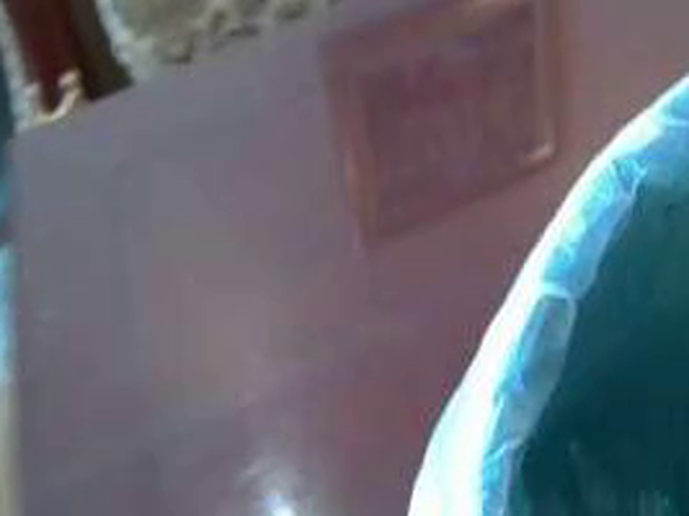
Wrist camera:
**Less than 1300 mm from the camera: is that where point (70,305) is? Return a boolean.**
True

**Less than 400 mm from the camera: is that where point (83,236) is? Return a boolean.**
False

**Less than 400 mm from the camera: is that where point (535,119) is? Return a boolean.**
False

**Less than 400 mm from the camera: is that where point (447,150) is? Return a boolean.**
False

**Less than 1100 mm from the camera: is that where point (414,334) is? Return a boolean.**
True

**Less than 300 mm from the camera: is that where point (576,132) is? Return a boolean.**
False

